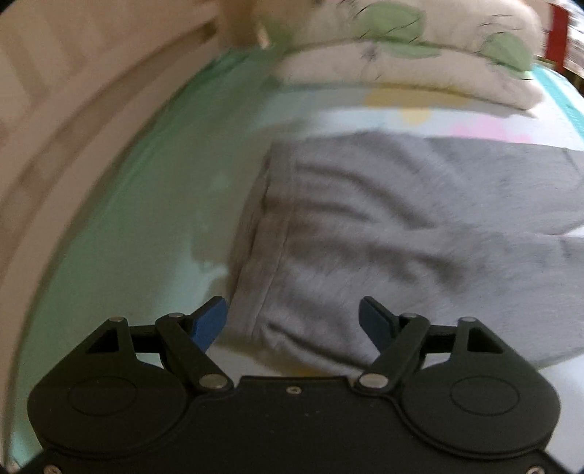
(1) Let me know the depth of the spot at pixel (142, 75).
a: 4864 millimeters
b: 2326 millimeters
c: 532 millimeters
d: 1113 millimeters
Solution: c
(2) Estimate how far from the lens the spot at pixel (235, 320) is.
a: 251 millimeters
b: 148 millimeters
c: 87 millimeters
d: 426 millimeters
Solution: a
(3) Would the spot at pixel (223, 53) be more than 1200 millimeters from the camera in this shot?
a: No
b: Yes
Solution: a
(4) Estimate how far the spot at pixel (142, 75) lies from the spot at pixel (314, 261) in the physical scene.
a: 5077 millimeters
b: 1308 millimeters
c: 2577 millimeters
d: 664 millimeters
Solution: d
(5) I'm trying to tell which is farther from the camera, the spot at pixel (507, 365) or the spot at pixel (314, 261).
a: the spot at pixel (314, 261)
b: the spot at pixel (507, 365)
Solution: a
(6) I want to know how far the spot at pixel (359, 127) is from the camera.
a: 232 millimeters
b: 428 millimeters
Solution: b
